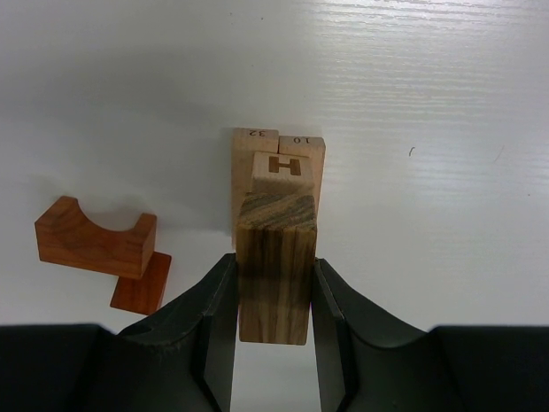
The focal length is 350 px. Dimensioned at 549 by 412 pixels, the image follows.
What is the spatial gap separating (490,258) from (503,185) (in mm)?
58

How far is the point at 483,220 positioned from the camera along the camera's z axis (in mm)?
221

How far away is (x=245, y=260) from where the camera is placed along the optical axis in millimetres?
128

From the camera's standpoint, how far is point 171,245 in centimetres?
23.6

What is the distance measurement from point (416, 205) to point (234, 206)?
11.3 centimetres

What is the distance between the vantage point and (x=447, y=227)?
225 millimetres

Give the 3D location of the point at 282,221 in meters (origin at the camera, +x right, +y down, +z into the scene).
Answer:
(0.003, 0.006, 0.124)

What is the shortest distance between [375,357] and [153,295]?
0.229m

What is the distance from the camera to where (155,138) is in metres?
0.196

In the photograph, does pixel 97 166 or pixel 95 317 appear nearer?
pixel 97 166

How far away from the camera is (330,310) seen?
86 mm

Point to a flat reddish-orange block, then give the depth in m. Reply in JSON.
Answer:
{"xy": [141, 283], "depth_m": 0.234}

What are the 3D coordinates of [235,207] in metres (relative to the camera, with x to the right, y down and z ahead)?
(-0.023, 0.001, 0.204)

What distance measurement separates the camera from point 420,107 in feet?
0.603

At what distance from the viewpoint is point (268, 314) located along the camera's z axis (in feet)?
0.450

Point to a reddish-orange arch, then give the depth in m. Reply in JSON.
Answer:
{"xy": [95, 236], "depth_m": 0.221}

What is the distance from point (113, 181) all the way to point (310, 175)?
0.400ft

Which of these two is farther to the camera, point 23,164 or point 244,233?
point 23,164

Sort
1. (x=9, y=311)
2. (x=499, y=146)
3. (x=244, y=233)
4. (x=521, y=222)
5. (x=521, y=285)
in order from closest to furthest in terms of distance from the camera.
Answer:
(x=244, y=233), (x=499, y=146), (x=521, y=222), (x=521, y=285), (x=9, y=311)
